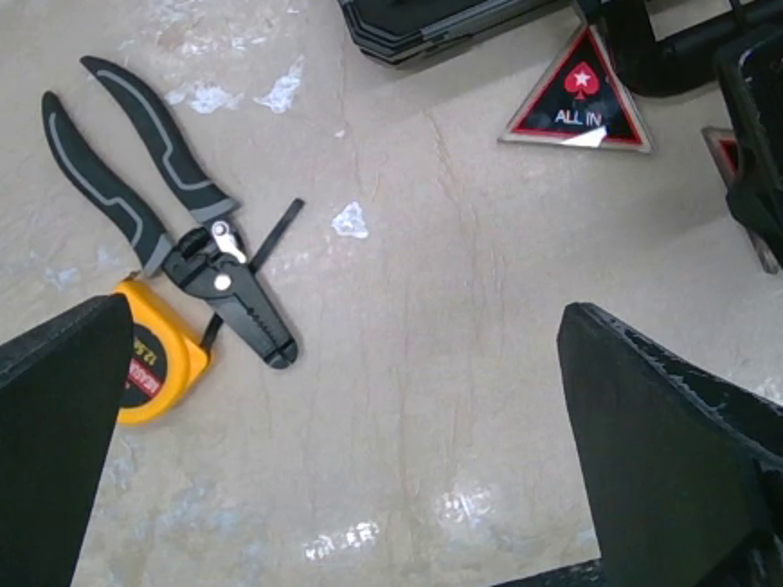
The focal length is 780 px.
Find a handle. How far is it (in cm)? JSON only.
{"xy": [189, 182], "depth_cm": 36.6}
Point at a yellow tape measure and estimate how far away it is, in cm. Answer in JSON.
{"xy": [168, 362], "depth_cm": 35.5}
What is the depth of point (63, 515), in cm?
11.5
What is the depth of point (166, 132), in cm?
36.8
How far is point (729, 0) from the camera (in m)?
0.321
